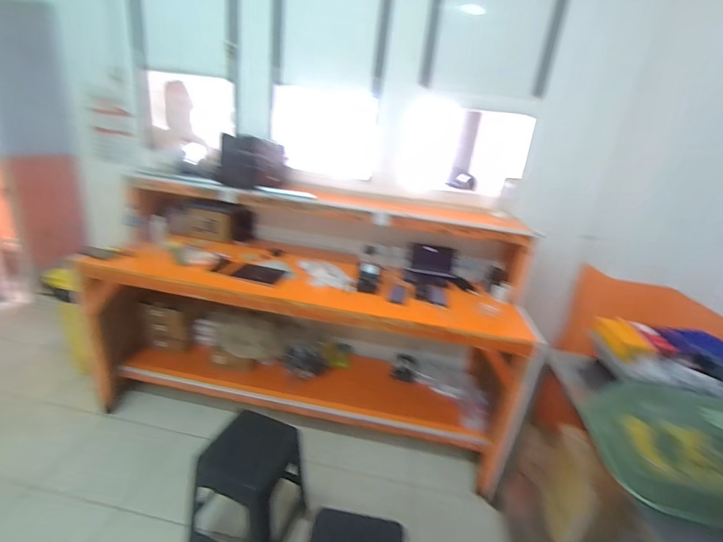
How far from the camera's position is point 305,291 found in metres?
1.54

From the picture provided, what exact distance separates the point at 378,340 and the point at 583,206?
133.9cm

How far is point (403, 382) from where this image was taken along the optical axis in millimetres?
2008

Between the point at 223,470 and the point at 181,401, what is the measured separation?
2.747ft

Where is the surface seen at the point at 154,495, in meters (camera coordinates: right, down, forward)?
(-0.979, 1.062, 1.647)

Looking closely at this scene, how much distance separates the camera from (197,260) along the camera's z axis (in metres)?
1.59

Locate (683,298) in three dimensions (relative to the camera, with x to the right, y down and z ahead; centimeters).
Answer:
(120.8, 10.2, 130.3)

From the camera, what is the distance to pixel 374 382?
2.02 m

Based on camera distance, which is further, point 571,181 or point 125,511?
point 571,181

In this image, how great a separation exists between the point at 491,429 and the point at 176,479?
152.1 centimetres

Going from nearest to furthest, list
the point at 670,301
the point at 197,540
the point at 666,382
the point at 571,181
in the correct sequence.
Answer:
the point at 666,382, the point at 197,540, the point at 670,301, the point at 571,181

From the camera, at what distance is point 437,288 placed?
1669 millimetres

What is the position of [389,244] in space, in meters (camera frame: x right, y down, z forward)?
(0.149, -0.139, 1.841)

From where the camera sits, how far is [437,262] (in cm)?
183.3

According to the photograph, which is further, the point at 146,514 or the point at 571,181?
the point at 571,181

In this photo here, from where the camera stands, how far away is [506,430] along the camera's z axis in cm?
145.3

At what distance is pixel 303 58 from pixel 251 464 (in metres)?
1.81

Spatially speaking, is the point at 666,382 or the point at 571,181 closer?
the point at 666,382

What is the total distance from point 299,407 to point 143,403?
0.80 meters

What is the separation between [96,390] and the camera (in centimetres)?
171.9

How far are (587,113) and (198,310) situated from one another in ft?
7.49

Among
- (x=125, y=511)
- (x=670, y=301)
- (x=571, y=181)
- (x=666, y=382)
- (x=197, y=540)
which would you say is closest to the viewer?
(x=666, y=382)

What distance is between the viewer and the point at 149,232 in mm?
1729
